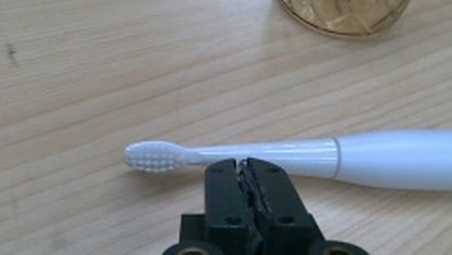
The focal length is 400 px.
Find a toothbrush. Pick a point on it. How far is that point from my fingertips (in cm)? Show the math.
Where the fingertips would meet: at (235, 193), depth ≈ 11.2 cm
Toothbrush: at (418, 158), depth ≈ 14.8 cm
Ahead = object depth − fingertip depth = 14.8 − 11.2 = 3.6 cm
Right of the fingertips ≈ 7.2 cm
Down from the fingertips ≈ -1.1 cm
Total distance = √(ahead² + right² + down²) = √(3.6² + 7.2² + (-1.1)²) = 8.1 cm
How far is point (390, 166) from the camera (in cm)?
14.8
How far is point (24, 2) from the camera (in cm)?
20.4
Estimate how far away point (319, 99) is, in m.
0.18
